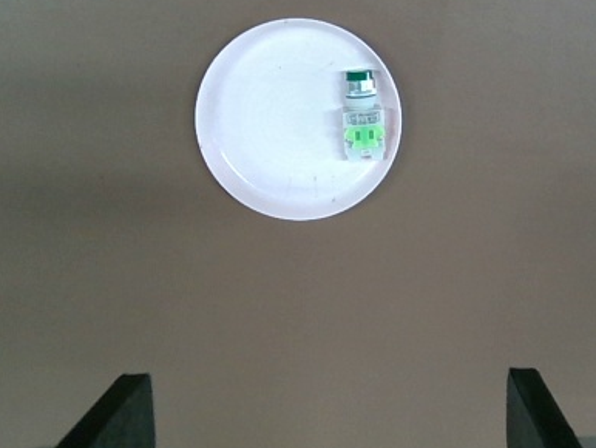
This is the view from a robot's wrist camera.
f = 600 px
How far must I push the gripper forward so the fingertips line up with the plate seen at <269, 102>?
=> Around 39.1 cm forward.
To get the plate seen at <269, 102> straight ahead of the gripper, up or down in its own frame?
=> It's up in the gripper's frame.
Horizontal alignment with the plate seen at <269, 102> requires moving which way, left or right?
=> Left for the plate seen at <269, 102>.
